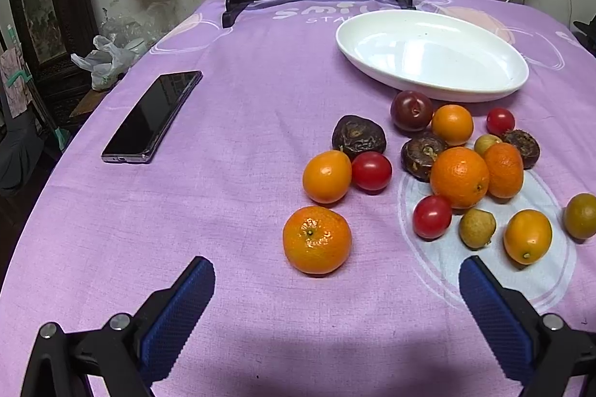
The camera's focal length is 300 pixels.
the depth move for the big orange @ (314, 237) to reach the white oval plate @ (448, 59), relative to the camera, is farther
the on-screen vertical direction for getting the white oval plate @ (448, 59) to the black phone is down
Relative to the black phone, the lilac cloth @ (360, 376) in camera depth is closer.
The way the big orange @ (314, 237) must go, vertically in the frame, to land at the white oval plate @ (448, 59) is up.
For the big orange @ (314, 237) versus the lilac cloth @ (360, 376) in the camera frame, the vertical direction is up.
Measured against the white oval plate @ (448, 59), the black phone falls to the left in the image.
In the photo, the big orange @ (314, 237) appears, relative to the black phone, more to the right.
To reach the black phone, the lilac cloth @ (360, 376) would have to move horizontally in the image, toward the left.
